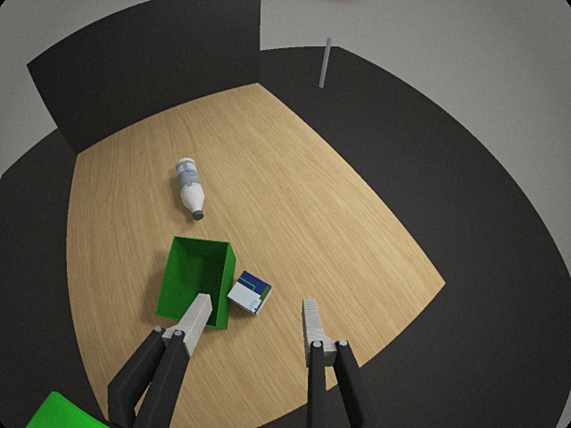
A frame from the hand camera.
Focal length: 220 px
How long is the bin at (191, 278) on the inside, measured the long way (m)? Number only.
0.180
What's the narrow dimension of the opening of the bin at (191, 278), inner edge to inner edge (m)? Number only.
0.131
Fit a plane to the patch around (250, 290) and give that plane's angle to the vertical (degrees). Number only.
90
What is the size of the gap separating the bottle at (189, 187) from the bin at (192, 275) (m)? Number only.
0.089
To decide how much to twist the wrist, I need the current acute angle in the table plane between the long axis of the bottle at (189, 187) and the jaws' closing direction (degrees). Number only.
63
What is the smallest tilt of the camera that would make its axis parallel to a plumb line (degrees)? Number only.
32
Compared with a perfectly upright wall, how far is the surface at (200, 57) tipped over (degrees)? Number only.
0
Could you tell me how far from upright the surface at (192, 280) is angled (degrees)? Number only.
90
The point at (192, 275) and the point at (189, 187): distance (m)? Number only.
0.245
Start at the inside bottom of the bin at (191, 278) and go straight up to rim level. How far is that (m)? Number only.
0.105
